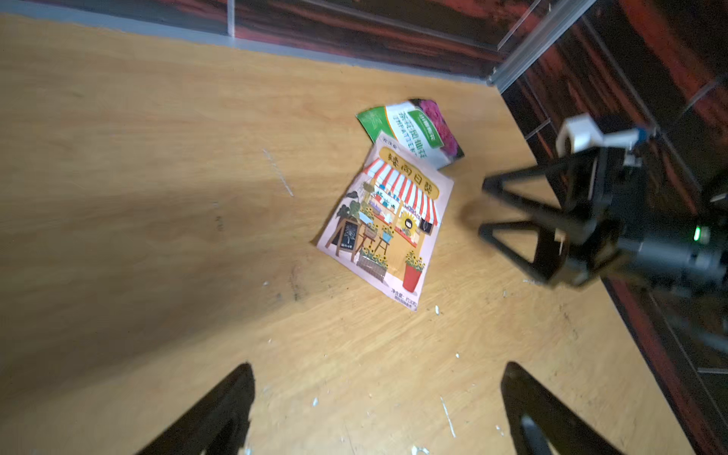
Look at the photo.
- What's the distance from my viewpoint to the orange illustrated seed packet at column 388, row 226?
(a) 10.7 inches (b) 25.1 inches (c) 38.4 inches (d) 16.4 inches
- a
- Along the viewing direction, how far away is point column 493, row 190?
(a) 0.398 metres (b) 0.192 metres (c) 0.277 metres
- b
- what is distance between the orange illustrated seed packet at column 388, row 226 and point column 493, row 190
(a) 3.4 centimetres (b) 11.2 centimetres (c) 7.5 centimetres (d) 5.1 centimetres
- b
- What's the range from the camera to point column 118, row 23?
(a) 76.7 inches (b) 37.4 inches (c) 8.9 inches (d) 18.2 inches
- c
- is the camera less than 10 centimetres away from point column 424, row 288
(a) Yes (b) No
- b
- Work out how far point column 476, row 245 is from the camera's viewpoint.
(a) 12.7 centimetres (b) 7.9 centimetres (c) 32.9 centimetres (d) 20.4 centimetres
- c
